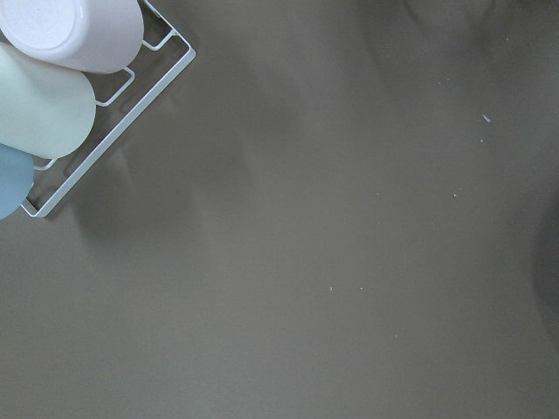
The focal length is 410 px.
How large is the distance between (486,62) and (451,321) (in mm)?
231

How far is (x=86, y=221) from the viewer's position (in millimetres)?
405

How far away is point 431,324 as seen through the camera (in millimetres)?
359

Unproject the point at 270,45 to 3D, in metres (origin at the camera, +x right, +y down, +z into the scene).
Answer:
(-0.009, -0.157, 0.384)

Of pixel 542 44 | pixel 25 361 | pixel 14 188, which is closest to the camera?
pixel 14 188

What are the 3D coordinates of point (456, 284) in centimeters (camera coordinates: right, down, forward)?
(15.6, 6.4, 35.7)

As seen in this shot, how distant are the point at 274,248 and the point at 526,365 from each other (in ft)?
0.789

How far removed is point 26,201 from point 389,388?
397 millimetres

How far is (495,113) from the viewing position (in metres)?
0.356

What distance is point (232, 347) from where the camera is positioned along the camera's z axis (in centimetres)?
38.3

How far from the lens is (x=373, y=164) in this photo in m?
0.369

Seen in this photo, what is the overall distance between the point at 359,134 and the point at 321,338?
0.190m

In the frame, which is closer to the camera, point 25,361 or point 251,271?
point 251,271

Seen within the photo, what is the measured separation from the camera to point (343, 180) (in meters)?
0.372

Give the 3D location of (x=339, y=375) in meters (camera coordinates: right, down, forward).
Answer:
(0.054, 0.150, 0.369)

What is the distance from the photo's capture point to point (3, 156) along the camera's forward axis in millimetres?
296

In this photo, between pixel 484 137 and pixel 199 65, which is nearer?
pixel 484 137

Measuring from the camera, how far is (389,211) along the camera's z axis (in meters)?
0.366

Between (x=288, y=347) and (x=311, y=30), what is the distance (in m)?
0.296

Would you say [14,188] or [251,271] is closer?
[14,188]

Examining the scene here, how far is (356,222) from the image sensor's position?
0.370 meters

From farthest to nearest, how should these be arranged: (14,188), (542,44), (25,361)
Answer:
(25,361)
(542,44)
(14,188)

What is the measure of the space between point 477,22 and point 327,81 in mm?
141
